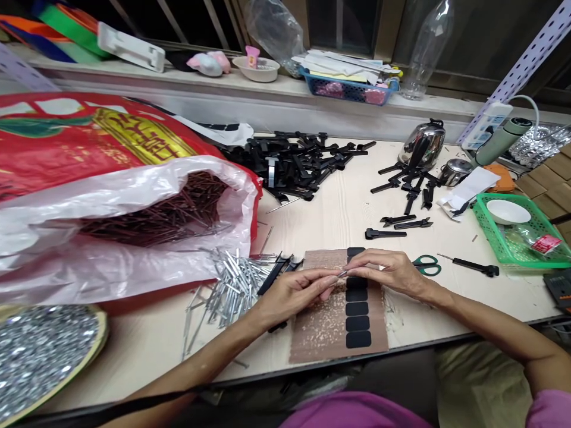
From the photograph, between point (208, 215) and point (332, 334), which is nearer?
point (332, 334)

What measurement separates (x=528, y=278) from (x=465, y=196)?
12.69 inches

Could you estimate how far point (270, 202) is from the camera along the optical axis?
0.546 meters

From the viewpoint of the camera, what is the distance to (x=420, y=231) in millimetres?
394

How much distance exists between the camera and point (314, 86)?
0.559 meters

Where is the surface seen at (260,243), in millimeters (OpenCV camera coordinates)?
(-47, 83, 470)

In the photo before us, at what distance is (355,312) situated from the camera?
0.313 meters

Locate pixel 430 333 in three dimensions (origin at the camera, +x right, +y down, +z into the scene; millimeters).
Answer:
(236, 287, 267)

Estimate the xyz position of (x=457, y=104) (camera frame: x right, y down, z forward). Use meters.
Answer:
(0.578, -0.542, 0.521)

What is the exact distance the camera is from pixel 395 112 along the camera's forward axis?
595 millimetres

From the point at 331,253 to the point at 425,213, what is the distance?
0.287 metres

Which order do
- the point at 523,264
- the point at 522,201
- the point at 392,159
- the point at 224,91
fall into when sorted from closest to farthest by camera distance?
the point at 523,264 → the point at 522,201 → the point at 392,159 → the point at 224,91

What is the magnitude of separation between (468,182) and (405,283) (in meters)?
0.480

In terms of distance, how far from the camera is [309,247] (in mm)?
440

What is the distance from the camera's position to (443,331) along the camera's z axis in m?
0.262

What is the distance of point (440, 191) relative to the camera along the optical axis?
1.573ft

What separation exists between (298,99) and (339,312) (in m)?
0.767

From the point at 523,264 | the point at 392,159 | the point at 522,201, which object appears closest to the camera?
the point at 523,264

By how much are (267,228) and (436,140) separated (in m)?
0.565

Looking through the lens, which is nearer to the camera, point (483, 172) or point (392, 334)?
point (392, 334)

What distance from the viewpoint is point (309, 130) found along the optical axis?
721 mm

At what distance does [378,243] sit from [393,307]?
0.170 meters

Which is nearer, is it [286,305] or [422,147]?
[286,305]
